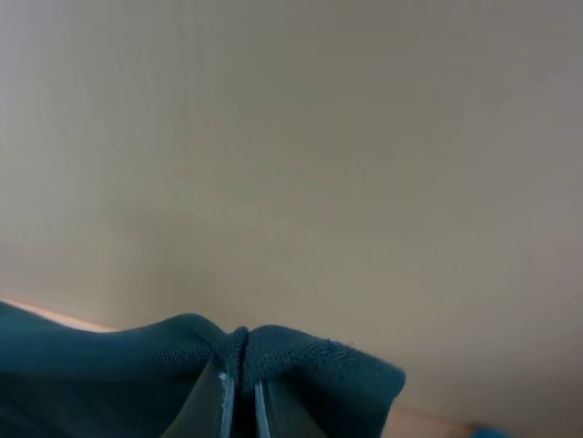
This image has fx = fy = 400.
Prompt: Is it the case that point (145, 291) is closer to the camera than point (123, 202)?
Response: no

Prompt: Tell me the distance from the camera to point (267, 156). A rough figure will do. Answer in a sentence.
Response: The camera is 0.46 metres from point (267, 156).

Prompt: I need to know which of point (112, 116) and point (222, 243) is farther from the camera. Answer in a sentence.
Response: Point (222, 243), it's more distant.

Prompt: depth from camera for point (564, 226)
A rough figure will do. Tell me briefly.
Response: Around 0.43 metres.

